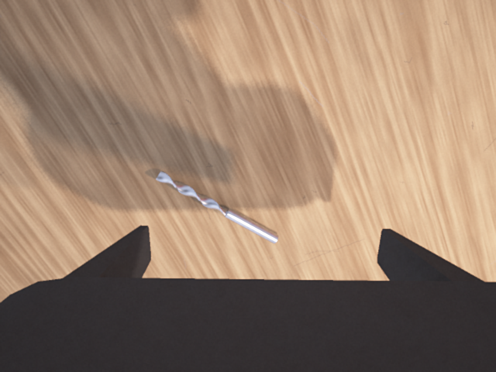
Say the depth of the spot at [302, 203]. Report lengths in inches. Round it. 7 in.
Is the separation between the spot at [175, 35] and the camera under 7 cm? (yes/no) No.
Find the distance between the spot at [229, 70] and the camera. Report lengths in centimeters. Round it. 16 cm.
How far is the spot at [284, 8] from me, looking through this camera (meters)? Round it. 0.15 m.
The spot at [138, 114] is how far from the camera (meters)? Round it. 0.17 m.
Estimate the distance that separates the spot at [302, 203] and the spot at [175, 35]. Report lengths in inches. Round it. 5 in.
